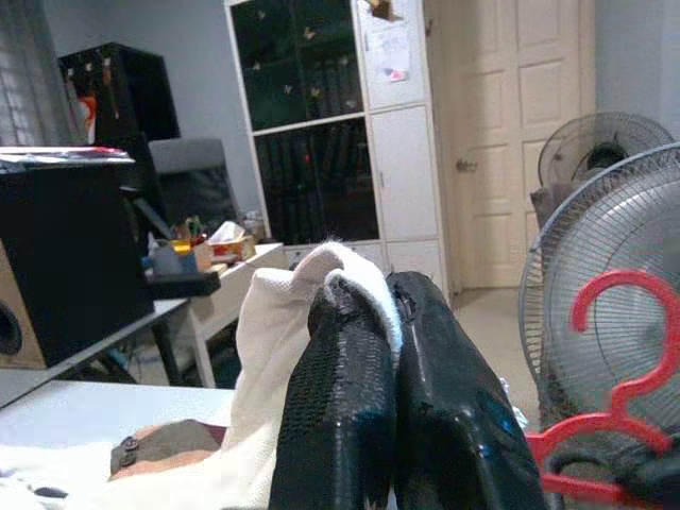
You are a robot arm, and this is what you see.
Measure point (537,254) to point (566,242), straight line. [centimeters] About 5.2 centimetres
How far into the scene is point (566,242), counting from the camera (centimeters)? About 62.9 centimetres
Point (134,295) from point (560,342), distance (centimeters)? About 84.0 centimetres
What's the range from the camera to point (134,295) (centimeters)? About 94.5 centimetres
What's the range from the camera to point (623,176) (centimeters)? About 60.6 centimetres
